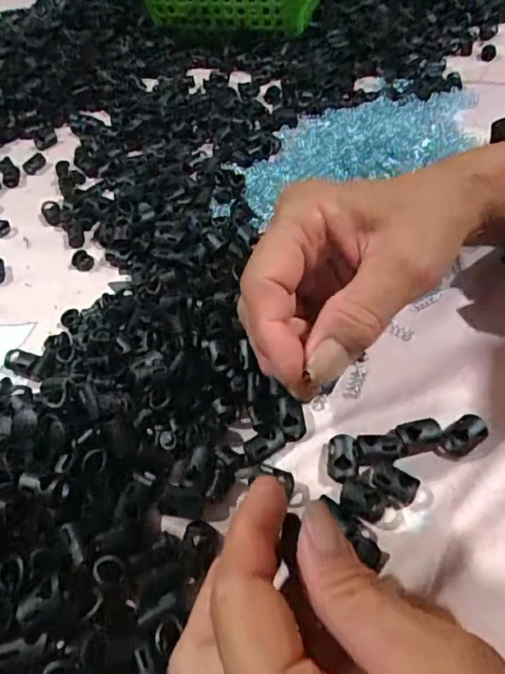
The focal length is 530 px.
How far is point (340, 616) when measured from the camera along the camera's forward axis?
15.7cm

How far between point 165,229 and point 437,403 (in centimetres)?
19.3

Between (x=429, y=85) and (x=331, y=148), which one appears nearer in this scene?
(x=331, y=148)

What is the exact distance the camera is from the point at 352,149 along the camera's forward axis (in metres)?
0.378

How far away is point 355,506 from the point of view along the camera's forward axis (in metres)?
0.242

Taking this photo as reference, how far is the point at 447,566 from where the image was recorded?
0.728 ft

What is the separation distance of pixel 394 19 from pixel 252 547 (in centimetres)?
53.1

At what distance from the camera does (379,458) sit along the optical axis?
0.252 m

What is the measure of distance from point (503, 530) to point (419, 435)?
1.96 inches

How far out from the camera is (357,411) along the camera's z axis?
0.901 feet

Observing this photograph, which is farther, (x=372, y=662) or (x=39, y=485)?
(x=39, y=485)

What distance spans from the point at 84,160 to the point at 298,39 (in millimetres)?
257

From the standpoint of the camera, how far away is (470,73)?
0.469 meters

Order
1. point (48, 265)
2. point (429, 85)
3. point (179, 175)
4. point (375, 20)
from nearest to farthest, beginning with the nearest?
point (48, 265)
point (179, 175)
point (429, 85)
point (375, 20)

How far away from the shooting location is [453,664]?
13.9 centimetres

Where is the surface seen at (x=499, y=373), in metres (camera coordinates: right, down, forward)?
(0.128, 0.018, 0.282)

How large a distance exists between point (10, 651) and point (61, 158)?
372 mm

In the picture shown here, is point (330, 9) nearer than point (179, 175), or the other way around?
point (179, 175)

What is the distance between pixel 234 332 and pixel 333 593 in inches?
6.04

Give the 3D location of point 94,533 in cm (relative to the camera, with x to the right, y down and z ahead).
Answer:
(-6.5, 8.0, 22.6)

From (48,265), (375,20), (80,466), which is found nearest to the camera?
(80,466)

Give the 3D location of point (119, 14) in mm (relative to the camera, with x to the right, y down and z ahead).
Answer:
(-144, -349, 540)

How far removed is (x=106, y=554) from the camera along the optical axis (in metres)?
0.223
